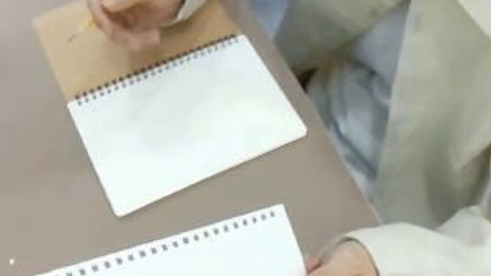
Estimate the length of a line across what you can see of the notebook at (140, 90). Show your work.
True size ≈ 20.6 cm
Edge pixels: (74, 119), (249, 43)
Apparent size = sqrt((249 - 74)^2 + (119 - 43)^2) = 191 px
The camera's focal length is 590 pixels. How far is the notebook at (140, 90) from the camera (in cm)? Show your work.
Distance from the camera = focal length * true size / apparent size = 590 * 20.6 / 191 = 63.6 cm
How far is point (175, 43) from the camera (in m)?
0.63
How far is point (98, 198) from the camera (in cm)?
55.3
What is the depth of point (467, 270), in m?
0.50
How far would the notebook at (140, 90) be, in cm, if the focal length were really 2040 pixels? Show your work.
Distance from the camera = focal length * true size / apparent size = 2040 * 20.6 / 191 = 220.0 cm
